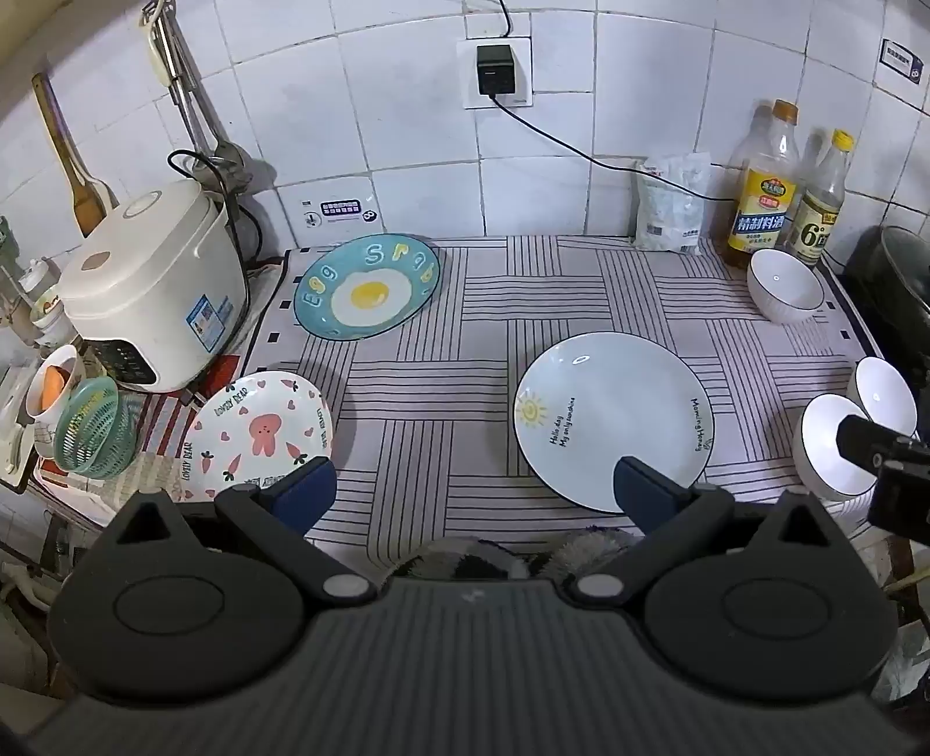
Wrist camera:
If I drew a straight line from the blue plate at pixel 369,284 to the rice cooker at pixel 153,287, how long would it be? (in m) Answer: 0.291 m
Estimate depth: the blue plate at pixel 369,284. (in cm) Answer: 58.0 cm
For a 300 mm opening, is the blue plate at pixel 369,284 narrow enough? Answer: yep
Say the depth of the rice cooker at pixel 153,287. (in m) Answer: 0.387 m
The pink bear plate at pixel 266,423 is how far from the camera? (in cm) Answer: 45.7 cm
